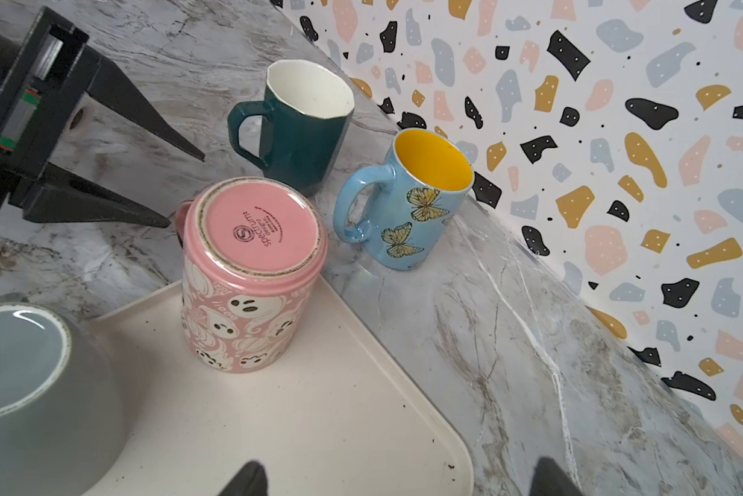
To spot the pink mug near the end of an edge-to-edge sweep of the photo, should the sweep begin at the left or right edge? Right
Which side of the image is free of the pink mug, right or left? Right
